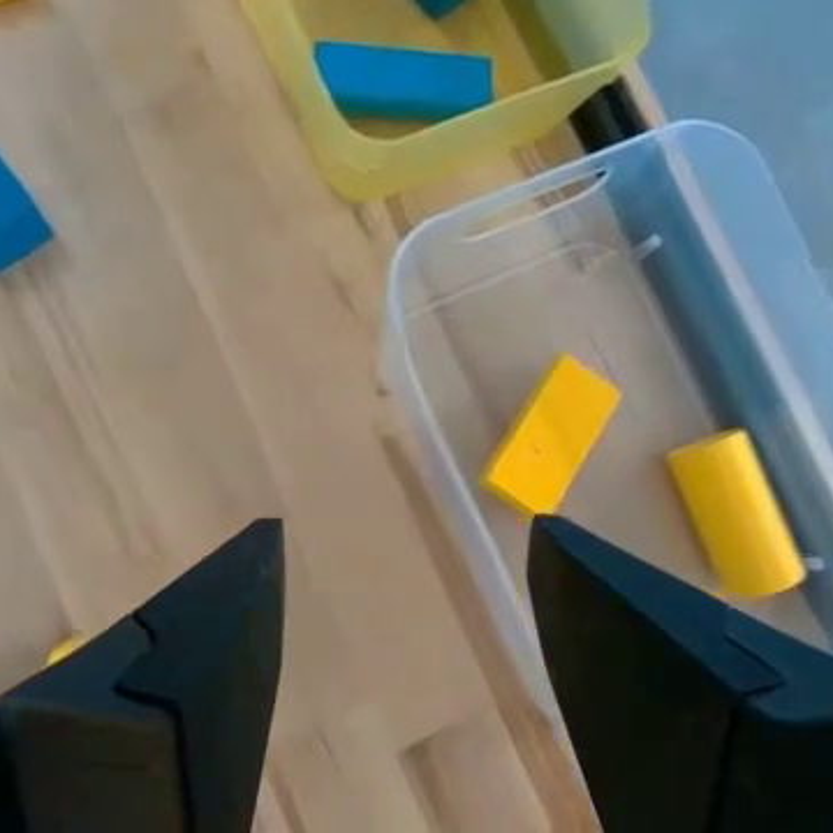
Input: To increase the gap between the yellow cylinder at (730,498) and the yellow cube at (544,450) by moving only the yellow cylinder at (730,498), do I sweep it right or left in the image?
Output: right
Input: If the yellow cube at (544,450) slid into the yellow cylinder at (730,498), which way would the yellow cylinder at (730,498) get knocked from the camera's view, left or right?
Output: right
